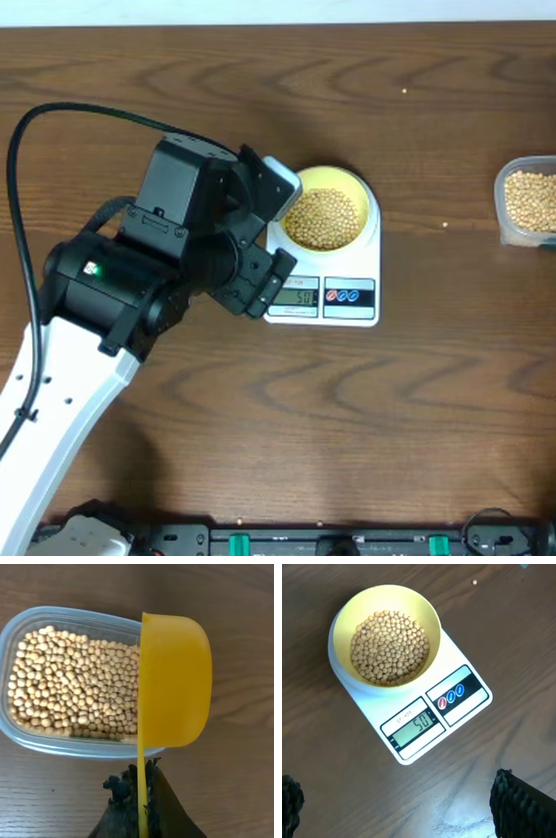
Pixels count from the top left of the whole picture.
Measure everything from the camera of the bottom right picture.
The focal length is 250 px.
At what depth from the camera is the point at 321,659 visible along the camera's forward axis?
0.342m

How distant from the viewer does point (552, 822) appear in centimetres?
6.7

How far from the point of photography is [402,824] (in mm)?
314

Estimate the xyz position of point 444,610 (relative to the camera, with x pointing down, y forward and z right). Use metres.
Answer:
(-0.132, 0.366, 0.036)

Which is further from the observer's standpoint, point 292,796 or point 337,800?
point 337,800

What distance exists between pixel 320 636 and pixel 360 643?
0.292 ft

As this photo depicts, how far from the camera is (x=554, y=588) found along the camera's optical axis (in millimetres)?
385

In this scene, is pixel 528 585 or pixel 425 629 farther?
pixel 528 585

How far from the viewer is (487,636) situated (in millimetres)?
364

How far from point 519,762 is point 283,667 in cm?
35.0

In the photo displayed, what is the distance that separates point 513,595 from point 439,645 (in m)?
0.185

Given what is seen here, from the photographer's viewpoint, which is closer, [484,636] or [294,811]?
[294,811]

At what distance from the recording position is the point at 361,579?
367 mm

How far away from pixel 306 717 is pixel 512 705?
0.930 ft

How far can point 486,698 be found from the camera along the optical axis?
1.091ft

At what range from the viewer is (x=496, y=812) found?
9.7 cm

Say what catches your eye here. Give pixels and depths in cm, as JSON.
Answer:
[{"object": "white digital kitchen scale", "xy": [434, 716], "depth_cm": 32.1}, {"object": "pale yellow round bowl", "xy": [432, 619], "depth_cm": 28.4}]

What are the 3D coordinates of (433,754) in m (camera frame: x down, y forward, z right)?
(0.071, 0.331, 0.019)
